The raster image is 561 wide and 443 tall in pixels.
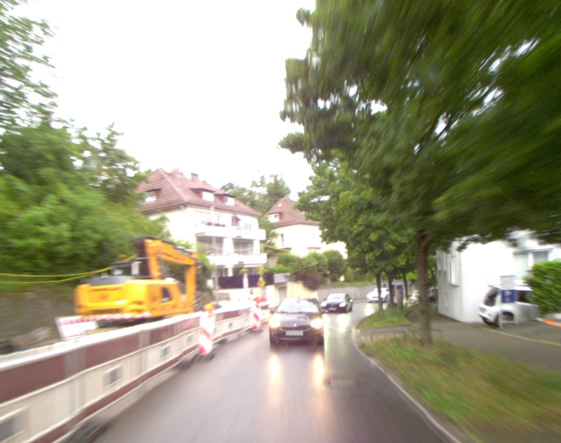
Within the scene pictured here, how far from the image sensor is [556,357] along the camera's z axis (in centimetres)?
834

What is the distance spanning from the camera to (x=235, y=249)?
43.6 metres

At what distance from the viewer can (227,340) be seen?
12.8m

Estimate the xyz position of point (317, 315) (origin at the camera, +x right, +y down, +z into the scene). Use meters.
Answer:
(1.19, 3.18, 13.09)

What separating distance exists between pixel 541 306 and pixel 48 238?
17613mm

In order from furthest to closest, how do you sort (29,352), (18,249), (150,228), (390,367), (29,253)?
(150,228), (29,253), (18,249), (29,352), (390,367)

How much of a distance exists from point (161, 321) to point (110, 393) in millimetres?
8657

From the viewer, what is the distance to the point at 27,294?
1434cm

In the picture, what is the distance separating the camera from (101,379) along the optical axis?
14.7 ft

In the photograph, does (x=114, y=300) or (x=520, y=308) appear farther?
(x=520, y=308)

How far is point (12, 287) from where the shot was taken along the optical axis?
13751 millimetres

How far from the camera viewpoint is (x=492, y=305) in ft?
44.7

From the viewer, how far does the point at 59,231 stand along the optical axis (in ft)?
49.3

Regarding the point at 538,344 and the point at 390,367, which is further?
the point at 538,344

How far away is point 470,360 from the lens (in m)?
8.02

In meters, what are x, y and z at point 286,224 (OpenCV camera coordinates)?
(0.70, 0.73, 56.68)

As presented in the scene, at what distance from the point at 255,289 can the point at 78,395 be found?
108ft

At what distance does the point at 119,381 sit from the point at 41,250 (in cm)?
1235

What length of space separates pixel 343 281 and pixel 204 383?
1971 inches

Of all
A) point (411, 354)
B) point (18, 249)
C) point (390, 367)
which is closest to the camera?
point (390, 367)

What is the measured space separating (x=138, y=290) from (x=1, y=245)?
7232 mm

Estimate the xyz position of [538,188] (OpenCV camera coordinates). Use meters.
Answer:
(2.98, -0.33, 4.99)

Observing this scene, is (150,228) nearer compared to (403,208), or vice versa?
(403,208)
